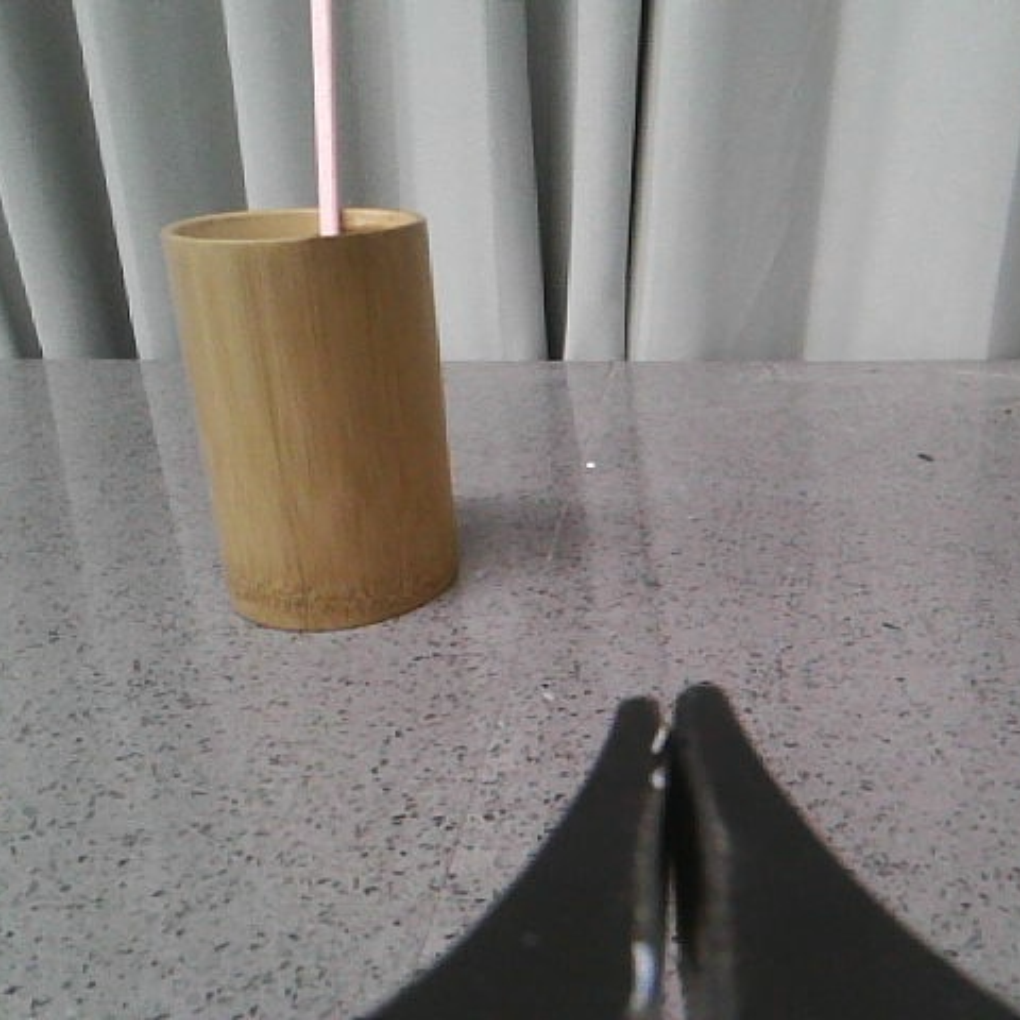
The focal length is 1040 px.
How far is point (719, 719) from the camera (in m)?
0.10
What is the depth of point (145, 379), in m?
0.65
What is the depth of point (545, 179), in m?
0.67
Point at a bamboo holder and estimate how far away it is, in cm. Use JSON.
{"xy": [311, 345], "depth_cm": 31.1}
